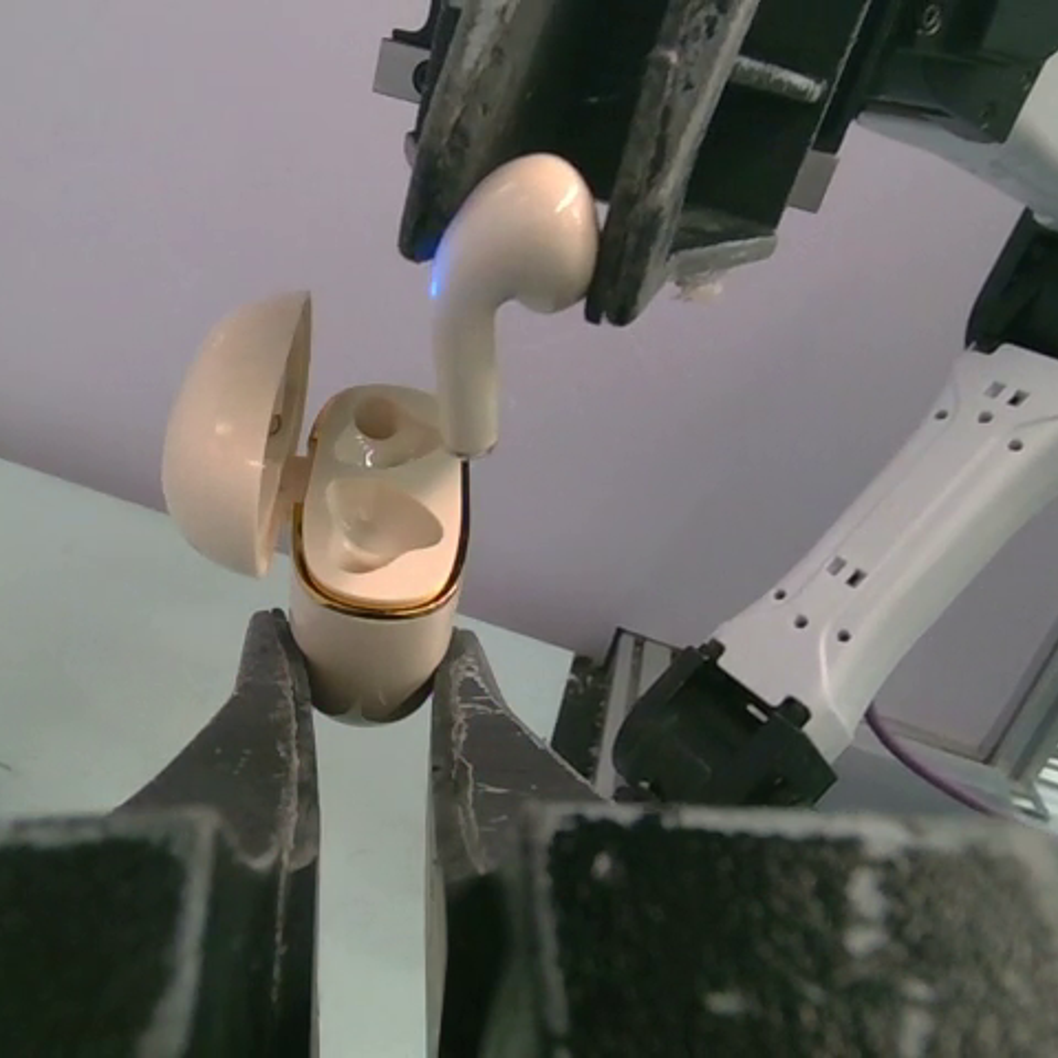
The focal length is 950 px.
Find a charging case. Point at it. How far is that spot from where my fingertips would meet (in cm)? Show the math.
Where the fingertips would meet: pixel (387, 644), depth ≈ 14.9 cm
Charging case: pixel (366, 494), depth ≈ 11.6 cm
Forward = object depth - fingertip depth = 11.6 - 14.9 = -3.3 cm
Right of the fingertips ≈ -0.2 cm
Down from the fingertips ≈ -2.2 cm
Straight-line distance = sqrt(forward^2 + right^2 + down^2) = sqrt((-3.3)^2 + (-0.2)^2 + (-2.2)^2) = 4.0 cm
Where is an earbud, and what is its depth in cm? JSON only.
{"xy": [516, 252], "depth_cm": 8.7}
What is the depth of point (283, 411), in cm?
11.7
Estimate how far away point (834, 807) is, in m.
0.614
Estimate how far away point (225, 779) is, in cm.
8.7
